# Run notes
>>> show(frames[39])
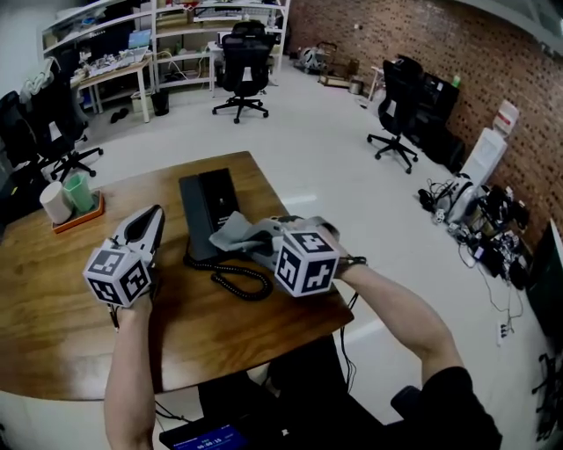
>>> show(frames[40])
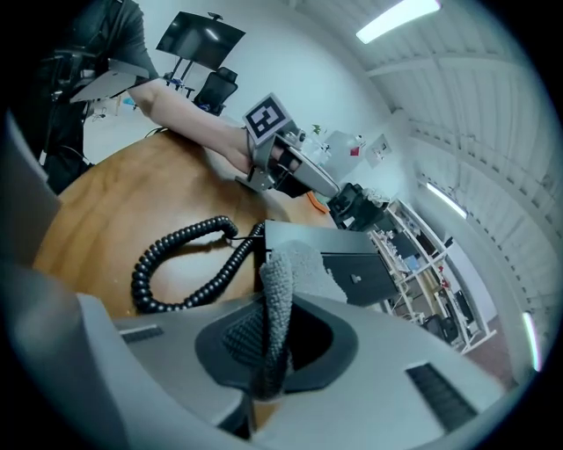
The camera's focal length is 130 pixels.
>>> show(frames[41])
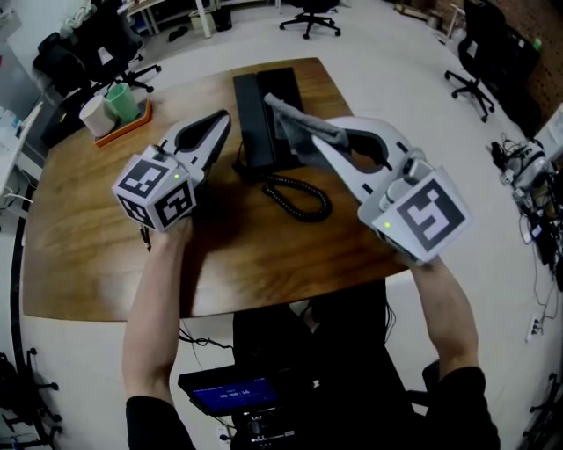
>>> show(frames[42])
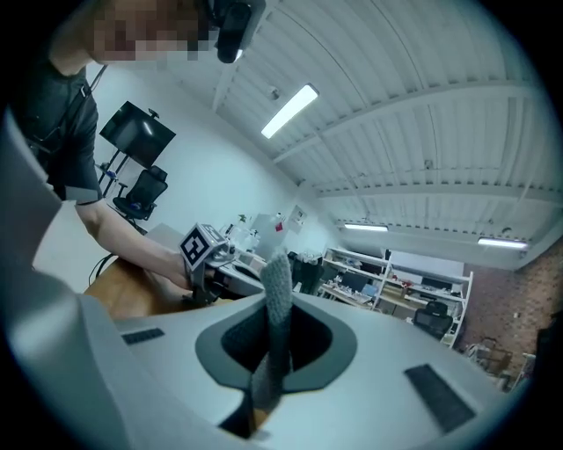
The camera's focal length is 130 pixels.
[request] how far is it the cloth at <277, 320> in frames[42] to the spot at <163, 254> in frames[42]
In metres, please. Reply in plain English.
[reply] Straight-line distance, the cloth at <277, 320> in frames[42] to the spot at <163, 254> in frames[42]: 0.284 m.
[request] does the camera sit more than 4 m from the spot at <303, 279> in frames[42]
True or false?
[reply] False.
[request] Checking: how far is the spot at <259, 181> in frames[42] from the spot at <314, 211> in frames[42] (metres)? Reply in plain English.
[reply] Measured point to point, the spot at <259, 181> in frames[42] and the spot at <314, 211> in frames[42] are 1.913 m apart.
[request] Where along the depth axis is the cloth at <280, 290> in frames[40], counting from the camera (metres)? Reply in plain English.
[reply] Measured from the camera, the cloth at <280, 290> in frames[40] is 0.086 m away.
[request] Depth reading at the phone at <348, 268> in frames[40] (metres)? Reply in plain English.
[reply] The distance from the camera to the phone at <348, 268> in frames[40] is 0.157 m.
